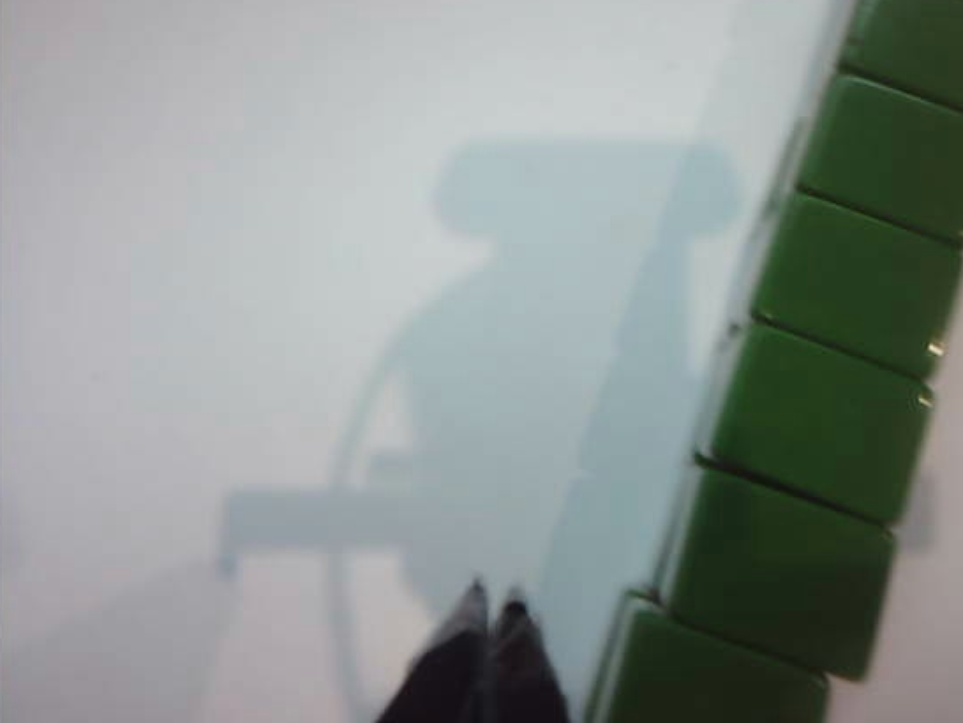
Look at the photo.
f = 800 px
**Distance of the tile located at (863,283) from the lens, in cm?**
18.6

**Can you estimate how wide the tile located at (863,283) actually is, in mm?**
42

